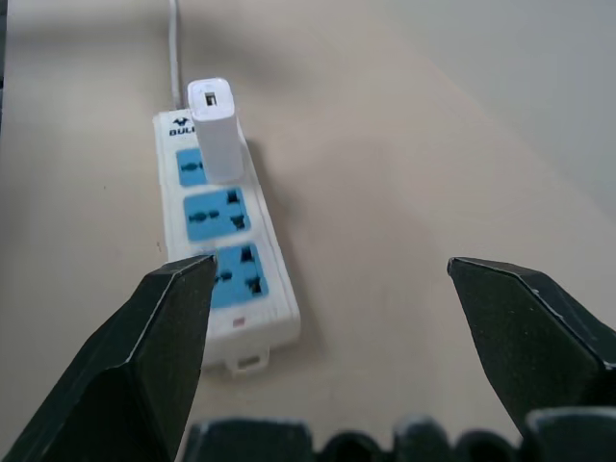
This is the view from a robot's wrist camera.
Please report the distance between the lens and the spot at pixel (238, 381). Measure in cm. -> 17.4 cm.
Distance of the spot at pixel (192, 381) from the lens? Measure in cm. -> 7.9 cm.
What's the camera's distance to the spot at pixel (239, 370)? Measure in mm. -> 179 mm.
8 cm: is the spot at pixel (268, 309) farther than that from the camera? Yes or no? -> Yes.
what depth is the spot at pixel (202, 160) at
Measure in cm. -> 21.8 cm.
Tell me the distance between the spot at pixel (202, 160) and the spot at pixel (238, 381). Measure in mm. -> 122 mm.
